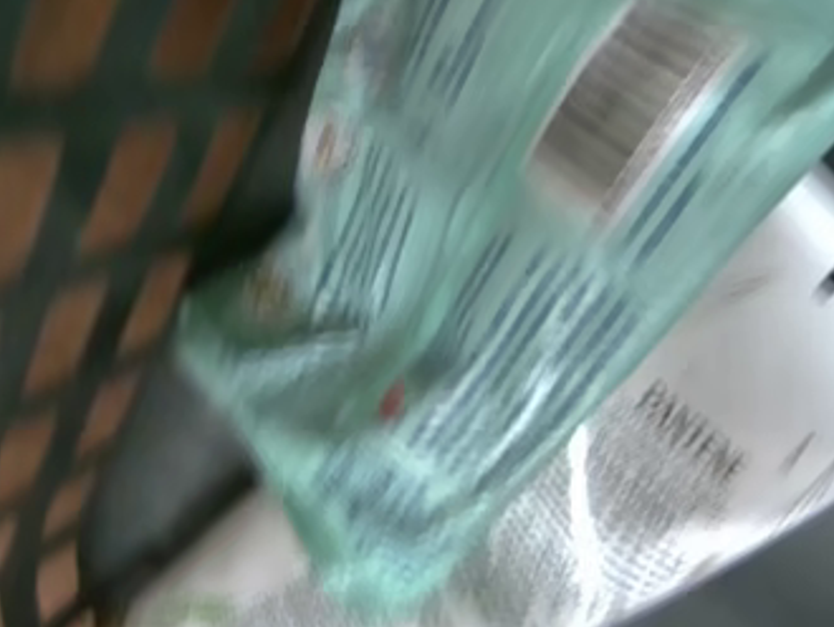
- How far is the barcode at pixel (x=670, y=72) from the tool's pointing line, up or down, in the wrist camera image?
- Up by 4.6 centimeters
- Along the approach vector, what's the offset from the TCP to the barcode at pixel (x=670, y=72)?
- 3.0 centimeters
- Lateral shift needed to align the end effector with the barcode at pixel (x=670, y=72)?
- Right by 3.4 centimeters
